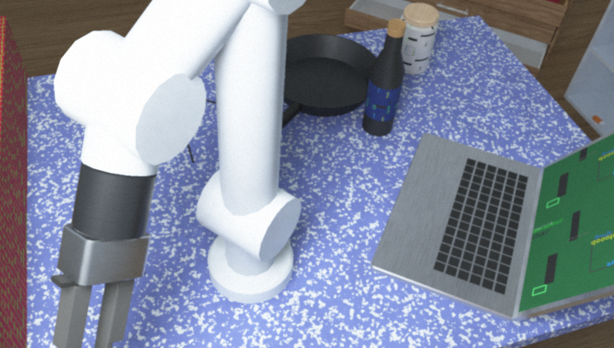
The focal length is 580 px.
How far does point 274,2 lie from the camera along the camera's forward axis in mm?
502

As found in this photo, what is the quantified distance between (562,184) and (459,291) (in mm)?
271

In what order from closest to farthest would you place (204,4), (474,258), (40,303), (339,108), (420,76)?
(204,4) < (40,303) < (474,258) < (339,108) < (420,76)

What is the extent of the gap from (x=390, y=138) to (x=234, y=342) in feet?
1.634

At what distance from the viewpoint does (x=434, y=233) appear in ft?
3.106

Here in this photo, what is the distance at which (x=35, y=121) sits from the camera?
1.087m

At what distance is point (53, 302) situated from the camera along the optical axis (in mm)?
840

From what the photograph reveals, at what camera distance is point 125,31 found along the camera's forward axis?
93.54 inches

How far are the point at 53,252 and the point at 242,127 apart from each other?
1.473ft

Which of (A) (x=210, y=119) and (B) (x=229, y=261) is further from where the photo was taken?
(A) (x=210, y=119)

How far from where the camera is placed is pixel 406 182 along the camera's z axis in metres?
1.018

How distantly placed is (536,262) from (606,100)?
161.8 centimetres

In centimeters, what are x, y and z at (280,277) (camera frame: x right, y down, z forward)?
(-3.8, 15.1, 84.8)

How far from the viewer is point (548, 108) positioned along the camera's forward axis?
3.923 ft

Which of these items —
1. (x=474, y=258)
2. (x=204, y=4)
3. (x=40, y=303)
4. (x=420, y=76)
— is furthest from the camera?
(x=420, y=76)

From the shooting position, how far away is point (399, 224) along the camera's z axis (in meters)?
0.955

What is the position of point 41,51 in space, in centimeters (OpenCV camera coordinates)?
(-103.3, -47.5, 225.6)

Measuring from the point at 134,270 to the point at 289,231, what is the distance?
0.842 feet

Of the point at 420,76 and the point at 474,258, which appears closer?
the point at 474,258

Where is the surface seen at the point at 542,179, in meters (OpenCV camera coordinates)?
(0.419, 0.009, 1.031)

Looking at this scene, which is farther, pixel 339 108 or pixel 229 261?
pixel 339 108

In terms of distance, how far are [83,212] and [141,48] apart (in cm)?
16.7

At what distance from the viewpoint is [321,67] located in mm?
1239
